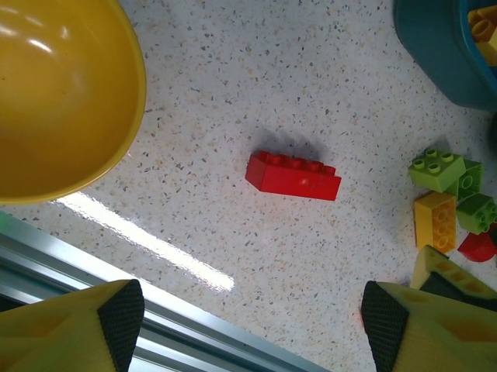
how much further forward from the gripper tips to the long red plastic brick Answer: 12.3 centimeters.
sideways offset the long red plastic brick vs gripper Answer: Right 2.8 centimeters.
